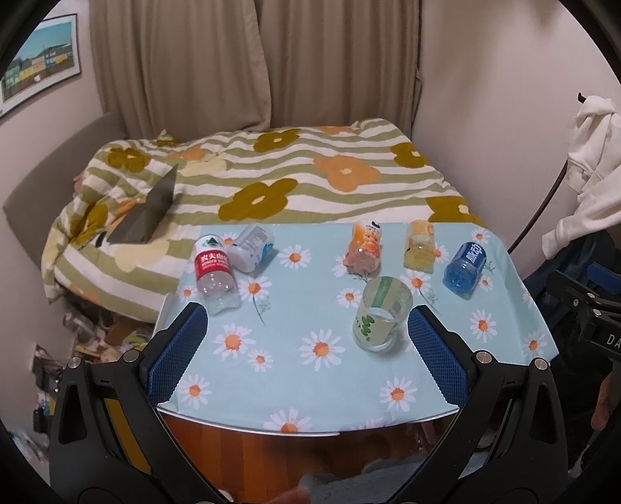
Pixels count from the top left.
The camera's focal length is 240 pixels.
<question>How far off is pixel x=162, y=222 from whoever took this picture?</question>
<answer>Roughly 81.8 cm from the viewpoint.</answer>
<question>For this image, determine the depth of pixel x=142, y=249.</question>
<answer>Roughly 69.9 cm.</answer>
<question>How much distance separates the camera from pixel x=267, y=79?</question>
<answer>112.8 cm.</answer>
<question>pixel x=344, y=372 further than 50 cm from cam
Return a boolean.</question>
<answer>false</answer>
